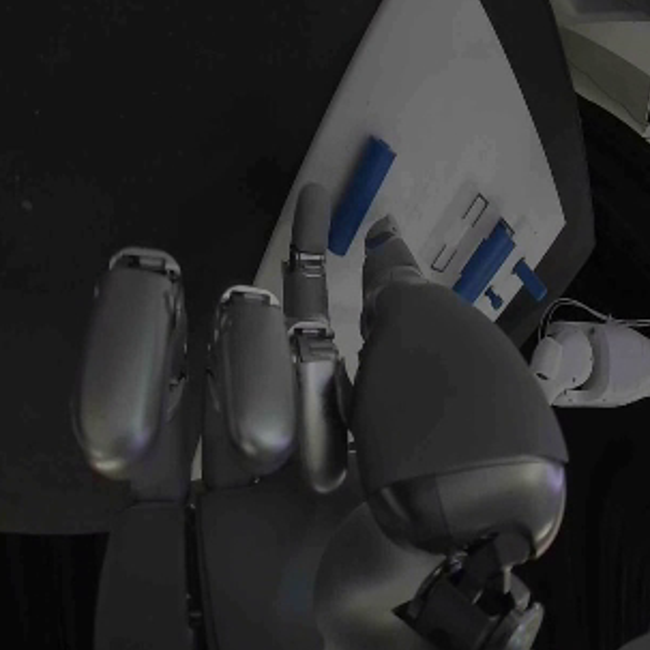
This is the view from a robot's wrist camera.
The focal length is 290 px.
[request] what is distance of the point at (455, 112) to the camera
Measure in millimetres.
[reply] Its depth is about 137 millimetres.
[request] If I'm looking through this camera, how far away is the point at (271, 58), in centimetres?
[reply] It's about 9.3 centimetres away.
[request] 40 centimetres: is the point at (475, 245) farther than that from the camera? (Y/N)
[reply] N
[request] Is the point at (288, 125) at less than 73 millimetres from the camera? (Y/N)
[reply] N
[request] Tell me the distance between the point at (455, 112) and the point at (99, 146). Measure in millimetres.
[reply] Roughly 179 millimetres in a straight line.
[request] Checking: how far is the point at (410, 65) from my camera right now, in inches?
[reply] Looks like 4.3 inches.
